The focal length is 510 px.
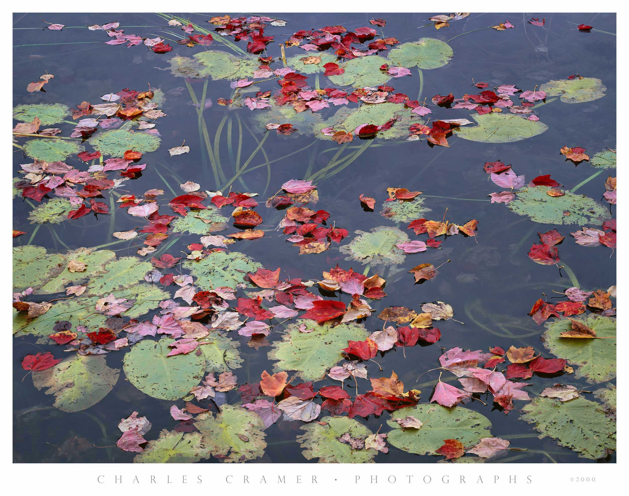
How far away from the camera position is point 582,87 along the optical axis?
3.31 metres

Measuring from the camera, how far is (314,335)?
6.41 feet

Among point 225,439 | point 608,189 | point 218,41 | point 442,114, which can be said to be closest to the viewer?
point 225,439

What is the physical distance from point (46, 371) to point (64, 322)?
0.22 m

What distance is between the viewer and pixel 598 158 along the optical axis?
108 inches

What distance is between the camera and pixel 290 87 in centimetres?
344

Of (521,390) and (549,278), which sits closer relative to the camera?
(521,390)

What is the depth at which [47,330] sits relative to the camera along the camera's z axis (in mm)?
2010

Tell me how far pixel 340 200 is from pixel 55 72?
8.18 ft

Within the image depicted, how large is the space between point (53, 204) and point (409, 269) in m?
1.82

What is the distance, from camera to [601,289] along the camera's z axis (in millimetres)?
2076

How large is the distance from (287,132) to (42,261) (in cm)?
149

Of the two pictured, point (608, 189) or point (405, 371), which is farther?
point (608, 189)

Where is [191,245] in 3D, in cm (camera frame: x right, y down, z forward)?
(-56, -1, 235)

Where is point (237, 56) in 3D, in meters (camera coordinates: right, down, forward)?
(-0.58, -1.44, 3.86)

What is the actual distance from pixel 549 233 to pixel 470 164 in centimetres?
61

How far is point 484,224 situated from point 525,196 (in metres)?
0.33

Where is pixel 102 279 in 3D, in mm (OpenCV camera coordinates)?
(-914, 134, 2211)

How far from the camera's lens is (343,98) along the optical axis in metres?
3.32

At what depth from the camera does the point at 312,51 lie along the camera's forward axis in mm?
3895

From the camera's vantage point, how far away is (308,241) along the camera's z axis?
2354 mm

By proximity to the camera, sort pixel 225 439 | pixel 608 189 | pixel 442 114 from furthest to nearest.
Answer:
1. pixel 442 114
2. pixel 608 189
3. pixel 225 439
